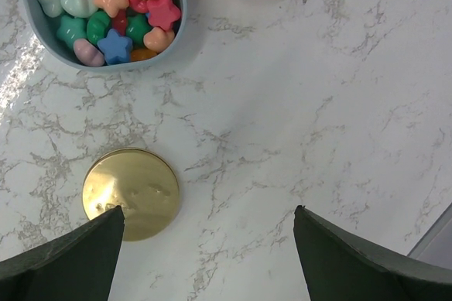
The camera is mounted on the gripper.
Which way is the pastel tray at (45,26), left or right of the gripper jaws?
left
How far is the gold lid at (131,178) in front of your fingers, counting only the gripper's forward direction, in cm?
8.6
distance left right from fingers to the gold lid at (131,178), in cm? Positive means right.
-6.7
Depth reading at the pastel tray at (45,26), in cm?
20.7
